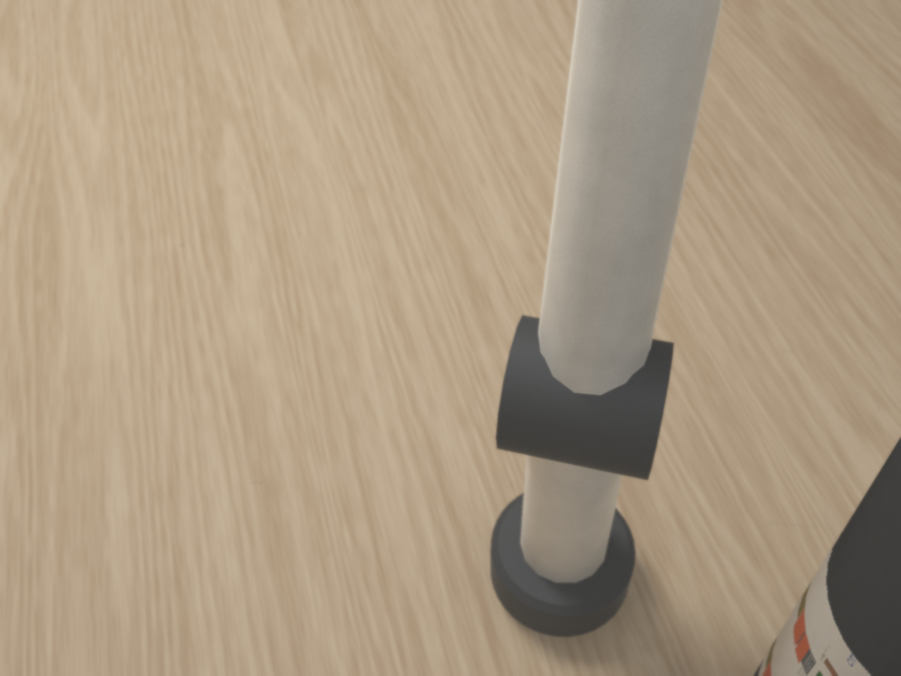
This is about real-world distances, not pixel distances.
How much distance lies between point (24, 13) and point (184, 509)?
584mm

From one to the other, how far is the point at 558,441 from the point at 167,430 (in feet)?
1.015

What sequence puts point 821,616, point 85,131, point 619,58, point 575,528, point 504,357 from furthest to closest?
point 85,131 → point 504,357 → point 575,528 → point 821,616 → point 619,58

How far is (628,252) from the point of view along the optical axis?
334 millimetres

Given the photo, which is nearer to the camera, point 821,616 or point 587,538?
point 821,616

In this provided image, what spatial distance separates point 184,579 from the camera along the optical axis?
0.534 metres

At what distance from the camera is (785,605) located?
516mm

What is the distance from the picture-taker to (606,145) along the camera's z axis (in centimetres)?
31.3

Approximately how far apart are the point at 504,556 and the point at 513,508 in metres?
0.029

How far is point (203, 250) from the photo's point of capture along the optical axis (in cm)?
69.7

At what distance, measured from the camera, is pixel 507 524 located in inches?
20.15

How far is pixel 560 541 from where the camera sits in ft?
1.495

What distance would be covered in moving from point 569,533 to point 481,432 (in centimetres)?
15.1

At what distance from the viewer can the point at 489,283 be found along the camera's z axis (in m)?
0.670

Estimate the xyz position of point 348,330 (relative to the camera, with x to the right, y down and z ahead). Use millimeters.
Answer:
(-69, -5, 646)

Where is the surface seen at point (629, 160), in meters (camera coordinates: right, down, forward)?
(0.059, -0.058, 0.314)

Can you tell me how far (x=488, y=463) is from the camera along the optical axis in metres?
0.577

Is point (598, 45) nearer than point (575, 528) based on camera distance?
Yes

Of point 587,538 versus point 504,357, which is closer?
point 587,538

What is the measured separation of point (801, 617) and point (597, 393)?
126 millimetres

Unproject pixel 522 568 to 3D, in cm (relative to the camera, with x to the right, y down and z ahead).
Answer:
(3.7, 11.9, 49.6)

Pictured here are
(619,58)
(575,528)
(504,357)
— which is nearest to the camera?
(619,58)

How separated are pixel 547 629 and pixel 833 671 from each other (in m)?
0.169
